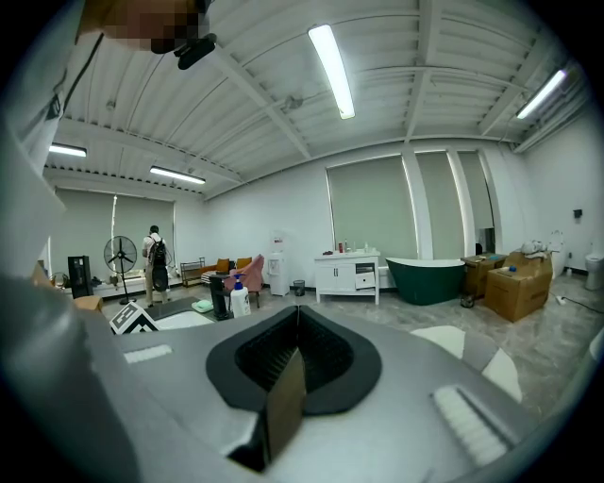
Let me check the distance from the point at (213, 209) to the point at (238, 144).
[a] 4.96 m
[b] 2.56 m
b
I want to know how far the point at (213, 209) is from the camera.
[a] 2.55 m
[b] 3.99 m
b
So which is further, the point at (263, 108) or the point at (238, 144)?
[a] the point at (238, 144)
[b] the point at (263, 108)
a
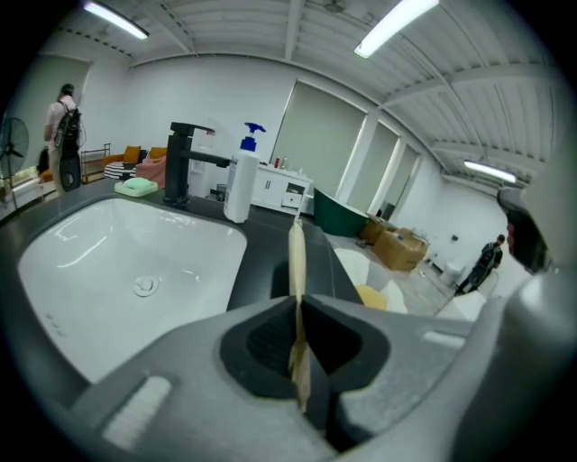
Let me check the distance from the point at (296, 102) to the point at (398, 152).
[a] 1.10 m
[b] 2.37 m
b
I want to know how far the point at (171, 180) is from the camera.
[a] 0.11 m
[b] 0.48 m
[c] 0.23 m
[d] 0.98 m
c
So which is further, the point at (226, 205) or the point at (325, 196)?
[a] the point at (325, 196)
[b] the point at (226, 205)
a
